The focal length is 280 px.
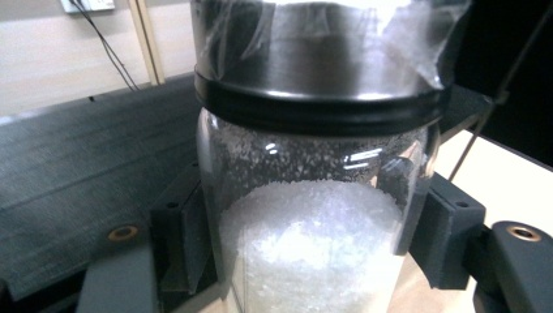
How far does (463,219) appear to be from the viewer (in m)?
0.07

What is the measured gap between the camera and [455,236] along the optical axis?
0.229 ft

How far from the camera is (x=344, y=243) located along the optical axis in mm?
64

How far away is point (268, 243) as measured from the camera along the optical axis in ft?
0.21

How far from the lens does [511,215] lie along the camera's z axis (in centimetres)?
34.5

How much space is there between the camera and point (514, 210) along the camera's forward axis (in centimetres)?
35.3

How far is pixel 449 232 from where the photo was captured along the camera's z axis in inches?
2.75

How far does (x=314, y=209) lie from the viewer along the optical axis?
0.199 ft

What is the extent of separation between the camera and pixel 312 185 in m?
0.06
